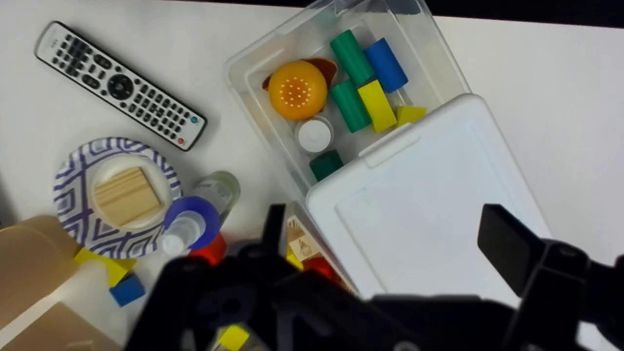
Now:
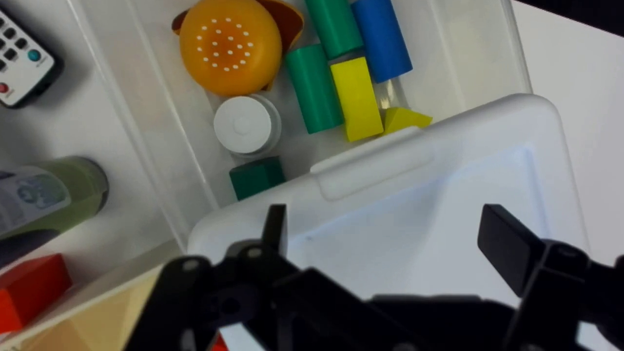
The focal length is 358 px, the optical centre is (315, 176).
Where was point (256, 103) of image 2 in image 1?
[319, 122]
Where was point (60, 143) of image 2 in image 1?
[209, 165]
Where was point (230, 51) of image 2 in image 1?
[299, 95]
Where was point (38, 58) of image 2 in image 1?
[196, 121]
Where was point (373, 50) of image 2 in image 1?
[382, 75]
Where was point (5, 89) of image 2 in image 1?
[182, 141]
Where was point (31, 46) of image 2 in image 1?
[191, 115]
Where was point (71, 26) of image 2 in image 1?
[206, 98]
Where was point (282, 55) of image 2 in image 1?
[328, 89]
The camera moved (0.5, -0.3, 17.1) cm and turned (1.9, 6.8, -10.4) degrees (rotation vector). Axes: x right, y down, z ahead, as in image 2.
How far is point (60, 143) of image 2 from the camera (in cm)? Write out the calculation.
Match in image 1: (209, 165)
Lens distortion: small
Corrected for the turn = (209, 165) rotated by (-1.9, -6.8, 10.4) degrees = (164, 153)
Shift in x = 164 - 60 = 104 px
Pixels from centre = 164 - 315 = -151 px
Depth = (focal length * move right - pixels from centre * move ahead) / shift = (358 * 0.5 - (-151) * 17.1) / 104 = (179 - (-2582.1)) / 104 = 2761.1 / 104 = 26.5 cm
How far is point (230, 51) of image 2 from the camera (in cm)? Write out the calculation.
Match in image 1: (299, 95)
Lens distortion: small
Corrected for the turn = (299, 95) rotated by (-1.9, -6.8, 10.4) degrees = (270, 101)
Shift in y = 101 - 51 = 50 px
Pixels from centre = 101 - 176 = -75 px
Depth = (focal length * move down - pixels from centre * move ahead) / shift = (358 * (-0.3) - (-75) * 17.1) / 50 = (-107.4 - (-1282.5)) / 50 = 1175.1 / 50 = 23.5 cm
